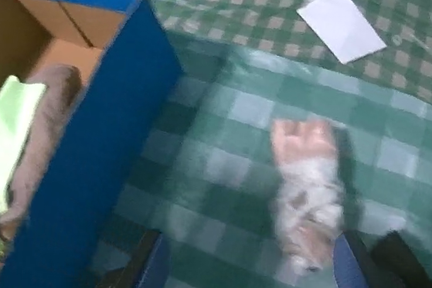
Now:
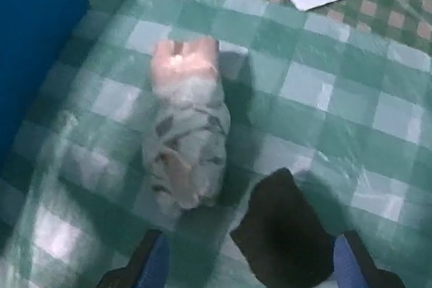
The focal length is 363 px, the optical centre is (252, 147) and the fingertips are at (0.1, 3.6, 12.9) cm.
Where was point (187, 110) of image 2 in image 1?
[318, 187]
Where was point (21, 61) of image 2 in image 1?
[128, 129]
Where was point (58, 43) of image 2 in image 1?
[155, 109]
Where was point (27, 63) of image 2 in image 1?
[132, 130]
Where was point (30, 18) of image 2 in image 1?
[138, 87]
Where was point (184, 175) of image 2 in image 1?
[321, 242]
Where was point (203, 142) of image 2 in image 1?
[335, 214]
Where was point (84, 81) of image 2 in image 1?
[190, 149]
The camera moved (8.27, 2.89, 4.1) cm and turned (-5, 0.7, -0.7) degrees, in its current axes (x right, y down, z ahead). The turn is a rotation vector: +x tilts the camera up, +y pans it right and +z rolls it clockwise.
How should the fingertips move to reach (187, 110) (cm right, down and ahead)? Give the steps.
Match in image 1: (318, 187)
Lens distortion: small
Without the rotation = (318, 187) rotated by (5, -0.7, 0.7) degrees = (313, 156)
Parallax in x = 313 - 187 = 126 px
Pixels from centre = 313 - 252 = 61 px
Depth = (focal length * move right - pixels from centre * move ahead) / parallax = (363 * 8.27 - 61 * 4.1) / 126 = (3002.01 - 250.1) / 126 = 2751.91 / 126 = 21.8 cm
Right of the camera = (x - centre x) * depth / focal length = (187 - 252) * 21.8 / 363 = -3.9 cm
Down from the camera = (y - centre y) * depth / focal length = (110 - 147) * 21.8 / 363 = -2.2 cm
From the fingertips = (right, down, depth) - fingertips = (-3.9, -2.2, 21.8) - (0.1, 3.6, 12.9) = (-4.0, -5.8, 8.9) cm
Between the fingers? no
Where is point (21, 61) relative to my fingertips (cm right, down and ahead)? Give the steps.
Match in image 1: (128, 129)
Lens distortion: too large to triangulate
Estimated depth ~ 25.0 cm
Right of the camera ~ -19.1 cm
Down from the camera ~ -7.1 cm
From the fingertips = (right, down, depth) - fingertips = (-19.1, -7.1, 25.0) - (0.1, 3.6, 12.9) = (-19.2, -10.7, 12.1) cm
Between the fingers? no
